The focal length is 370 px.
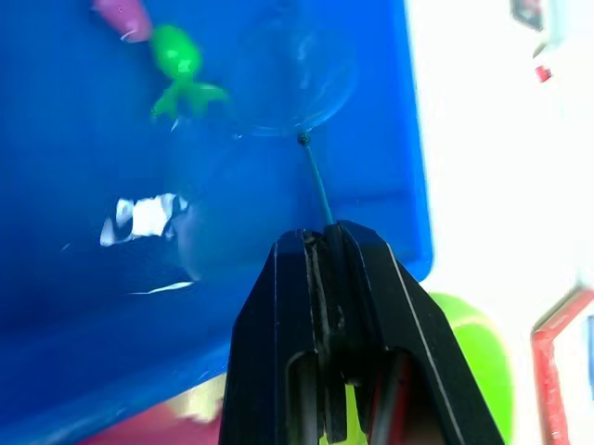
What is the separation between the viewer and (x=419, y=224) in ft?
0.598

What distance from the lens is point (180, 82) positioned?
0.165m

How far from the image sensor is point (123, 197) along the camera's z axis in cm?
15.3

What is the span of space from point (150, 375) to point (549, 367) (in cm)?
49.3

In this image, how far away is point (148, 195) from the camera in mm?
159

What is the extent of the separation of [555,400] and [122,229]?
0.525m

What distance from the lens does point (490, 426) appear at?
2.08 inches

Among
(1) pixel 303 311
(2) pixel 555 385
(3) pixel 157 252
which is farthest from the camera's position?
(2) pixel 555 385

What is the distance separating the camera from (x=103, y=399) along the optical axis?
0.295 feet

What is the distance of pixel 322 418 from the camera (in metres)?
0.061

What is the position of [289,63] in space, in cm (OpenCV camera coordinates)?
(-0.4, -8.6, 20.1)

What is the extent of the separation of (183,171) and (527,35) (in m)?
0.511

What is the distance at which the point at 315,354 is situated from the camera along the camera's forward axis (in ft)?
0.180

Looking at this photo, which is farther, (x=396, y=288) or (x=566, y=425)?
(x=566, y=425)

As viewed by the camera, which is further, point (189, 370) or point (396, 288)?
point (189, 370)

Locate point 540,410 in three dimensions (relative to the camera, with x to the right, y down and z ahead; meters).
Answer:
(0.305, 0.238, 0.453)
